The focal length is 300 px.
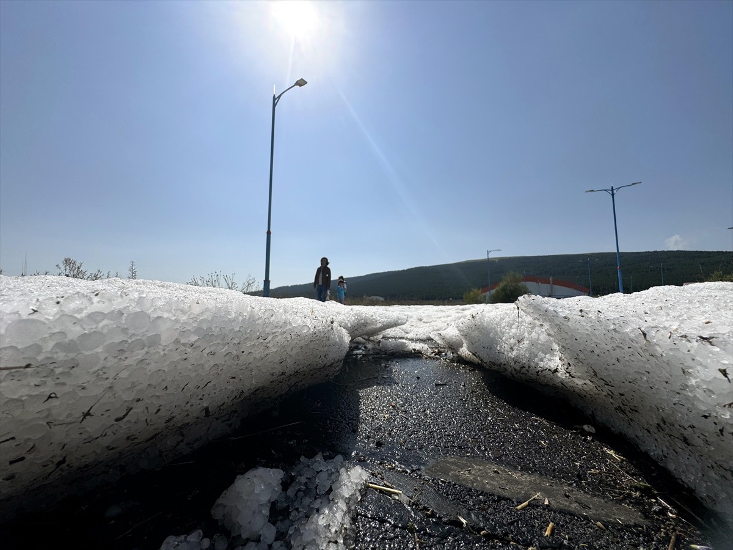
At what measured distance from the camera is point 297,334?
1519mm

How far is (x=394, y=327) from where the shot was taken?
12.1 ft

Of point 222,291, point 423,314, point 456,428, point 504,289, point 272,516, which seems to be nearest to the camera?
point 272,516

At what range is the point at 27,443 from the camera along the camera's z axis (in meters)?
0.74

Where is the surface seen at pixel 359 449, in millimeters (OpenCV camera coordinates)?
(-32, 786, 1367)

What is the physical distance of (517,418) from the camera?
5.52ft

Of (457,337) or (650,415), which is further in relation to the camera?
(457,337)

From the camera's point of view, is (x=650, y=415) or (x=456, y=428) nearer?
(x=650, y=415)

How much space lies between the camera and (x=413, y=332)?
3.99 metres

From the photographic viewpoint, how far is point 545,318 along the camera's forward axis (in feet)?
5.20

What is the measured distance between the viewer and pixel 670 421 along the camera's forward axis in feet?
3.71

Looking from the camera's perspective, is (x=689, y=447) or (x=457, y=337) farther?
(x=457, y=337)

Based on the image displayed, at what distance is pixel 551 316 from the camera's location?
1.53 m

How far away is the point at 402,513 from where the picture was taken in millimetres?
986

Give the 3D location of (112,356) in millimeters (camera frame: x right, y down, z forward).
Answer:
(-695, 223, 830)

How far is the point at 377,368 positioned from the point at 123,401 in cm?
196

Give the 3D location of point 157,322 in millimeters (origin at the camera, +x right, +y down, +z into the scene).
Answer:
(-649, 147, 942)

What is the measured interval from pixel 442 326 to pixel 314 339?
9.36ft

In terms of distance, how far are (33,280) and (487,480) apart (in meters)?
1.84

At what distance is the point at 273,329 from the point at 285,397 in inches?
26.9

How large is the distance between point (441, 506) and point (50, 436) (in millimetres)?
1160

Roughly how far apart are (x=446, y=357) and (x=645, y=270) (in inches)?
1779

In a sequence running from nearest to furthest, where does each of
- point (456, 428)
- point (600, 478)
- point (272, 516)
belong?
1. point (272, 516)
2. point (600, 478)
3. point (456, 428)
